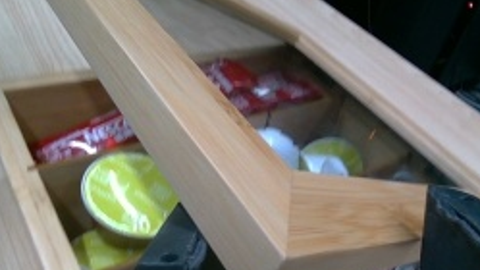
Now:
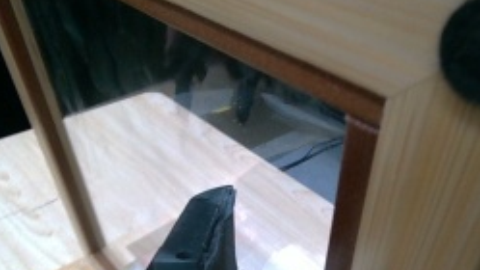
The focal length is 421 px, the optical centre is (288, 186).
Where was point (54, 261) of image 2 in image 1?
hidden
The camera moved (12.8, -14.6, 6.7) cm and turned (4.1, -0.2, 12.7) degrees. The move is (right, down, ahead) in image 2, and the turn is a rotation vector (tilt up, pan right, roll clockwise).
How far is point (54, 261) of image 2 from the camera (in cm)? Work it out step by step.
Match in image 1: hidden, so can't triangulate
Estimated depth ≈ 38.3 cm
